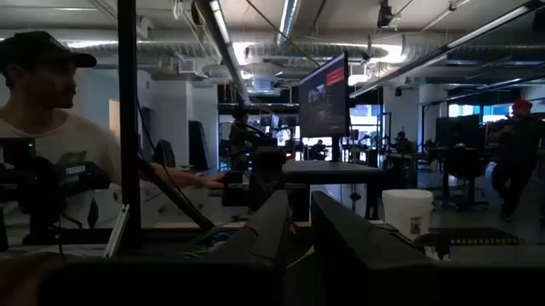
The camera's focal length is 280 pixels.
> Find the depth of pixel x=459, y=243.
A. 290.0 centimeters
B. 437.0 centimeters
A.
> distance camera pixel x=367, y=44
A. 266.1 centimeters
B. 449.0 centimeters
B.
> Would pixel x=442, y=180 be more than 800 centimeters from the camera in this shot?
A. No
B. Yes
A.
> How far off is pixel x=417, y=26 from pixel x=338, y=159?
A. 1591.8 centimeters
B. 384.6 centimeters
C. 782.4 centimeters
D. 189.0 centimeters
B.
